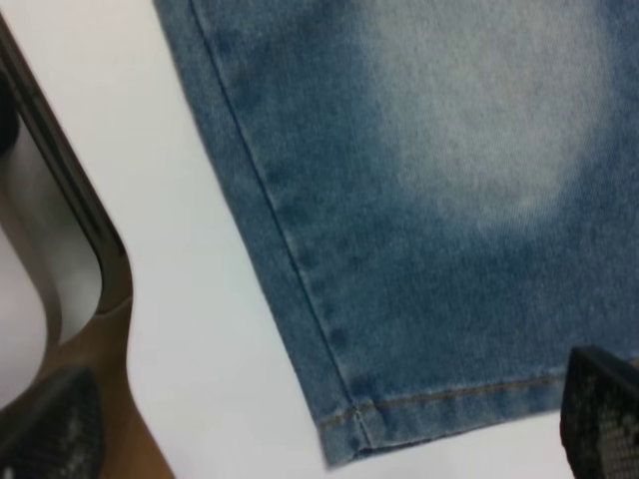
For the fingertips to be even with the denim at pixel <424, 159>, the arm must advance 13.3 centimeters.
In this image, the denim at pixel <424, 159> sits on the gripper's right.
